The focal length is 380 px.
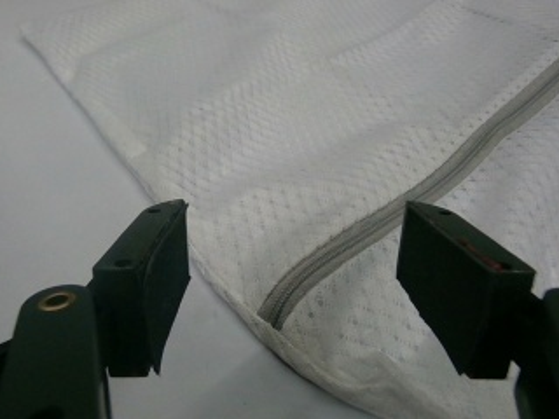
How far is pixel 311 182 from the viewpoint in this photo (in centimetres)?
18.0

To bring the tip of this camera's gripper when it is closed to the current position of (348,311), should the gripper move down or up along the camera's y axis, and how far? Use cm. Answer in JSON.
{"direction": "down", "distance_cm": 3.1}

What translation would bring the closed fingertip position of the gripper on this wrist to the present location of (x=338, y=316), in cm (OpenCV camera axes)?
(1.7, 3.2, 2.5)

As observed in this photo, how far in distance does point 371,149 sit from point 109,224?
0.426 ft

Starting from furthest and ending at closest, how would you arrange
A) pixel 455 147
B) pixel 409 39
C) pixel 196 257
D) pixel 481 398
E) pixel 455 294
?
pixel 409 39 > pixel 455 147 > pixel 196 257 > pixel 481 398 > pixel 455 294

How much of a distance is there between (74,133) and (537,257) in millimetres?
231

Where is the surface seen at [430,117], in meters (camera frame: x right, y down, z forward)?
(0.079, -0.048, 0.204)

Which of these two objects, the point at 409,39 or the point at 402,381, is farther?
the point at 409,39

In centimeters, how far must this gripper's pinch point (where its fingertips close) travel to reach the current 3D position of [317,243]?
4.8

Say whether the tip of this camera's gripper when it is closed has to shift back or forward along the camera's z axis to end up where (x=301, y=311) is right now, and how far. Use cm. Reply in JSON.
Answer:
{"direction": "forward", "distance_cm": 2.6}

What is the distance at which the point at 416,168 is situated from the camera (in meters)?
0.183

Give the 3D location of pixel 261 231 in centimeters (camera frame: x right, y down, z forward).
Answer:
(-0.8, 0.9, 16.2)

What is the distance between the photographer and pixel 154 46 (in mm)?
265

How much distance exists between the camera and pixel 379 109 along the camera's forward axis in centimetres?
21.0

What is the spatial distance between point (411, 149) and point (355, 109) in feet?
0.137

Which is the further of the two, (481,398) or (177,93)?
(177,93)

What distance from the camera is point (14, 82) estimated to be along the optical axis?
237 millimetres

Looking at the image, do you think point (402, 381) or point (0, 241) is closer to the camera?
point (402, 381)

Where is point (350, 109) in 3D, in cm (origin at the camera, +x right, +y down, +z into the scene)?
(3.9, -5.6, 21.3)

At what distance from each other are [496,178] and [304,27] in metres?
0.172

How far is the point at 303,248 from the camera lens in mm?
157

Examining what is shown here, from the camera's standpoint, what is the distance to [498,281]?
6.8 centimetres

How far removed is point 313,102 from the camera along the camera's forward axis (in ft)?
0.723

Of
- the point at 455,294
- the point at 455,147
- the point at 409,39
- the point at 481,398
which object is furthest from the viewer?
the point at 409,39

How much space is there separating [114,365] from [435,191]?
154 millimetres

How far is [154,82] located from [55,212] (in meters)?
0.108

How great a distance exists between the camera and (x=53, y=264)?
0.151 metres
